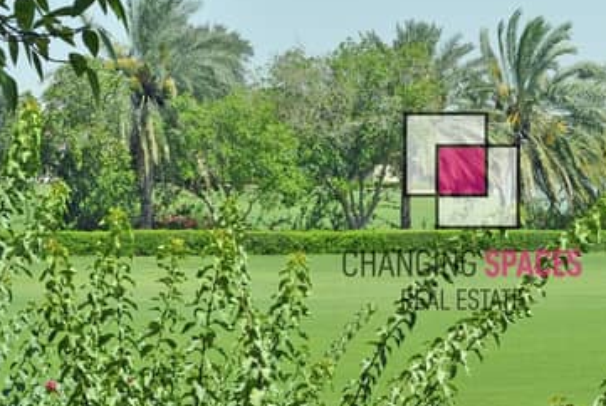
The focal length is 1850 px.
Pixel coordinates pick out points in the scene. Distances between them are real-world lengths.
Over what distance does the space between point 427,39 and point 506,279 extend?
24623 millimetres

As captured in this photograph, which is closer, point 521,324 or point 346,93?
point 521,324

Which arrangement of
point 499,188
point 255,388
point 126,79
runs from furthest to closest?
point 126,79 → point 499,188 → point 255,388

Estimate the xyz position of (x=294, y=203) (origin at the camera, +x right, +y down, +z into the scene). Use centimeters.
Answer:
(-28, 3, 6484)

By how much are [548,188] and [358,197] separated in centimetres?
696

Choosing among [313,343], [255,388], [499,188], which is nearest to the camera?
[255,388]

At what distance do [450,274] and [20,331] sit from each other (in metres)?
1.48

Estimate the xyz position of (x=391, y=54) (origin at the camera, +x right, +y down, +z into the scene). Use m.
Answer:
(3.28, -5.48, 68.29)

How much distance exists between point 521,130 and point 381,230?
37.3 feet

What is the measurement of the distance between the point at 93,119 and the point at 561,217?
1576 cm

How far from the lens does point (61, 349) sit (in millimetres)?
5750

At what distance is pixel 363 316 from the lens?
6.45m

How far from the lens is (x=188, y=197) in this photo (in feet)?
215

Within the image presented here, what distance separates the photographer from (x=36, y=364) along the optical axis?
6.21 metres

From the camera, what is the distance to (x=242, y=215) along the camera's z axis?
6.19 metres

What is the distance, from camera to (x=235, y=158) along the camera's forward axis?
64661mm

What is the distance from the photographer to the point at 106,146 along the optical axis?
194 feet

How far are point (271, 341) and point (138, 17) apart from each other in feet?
186

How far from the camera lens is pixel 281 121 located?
66.8 metres

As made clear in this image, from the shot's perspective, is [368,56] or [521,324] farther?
[368,56]

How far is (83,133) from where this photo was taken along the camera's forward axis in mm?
59586

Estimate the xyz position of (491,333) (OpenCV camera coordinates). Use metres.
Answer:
(0.57, 0.40, 5.61)
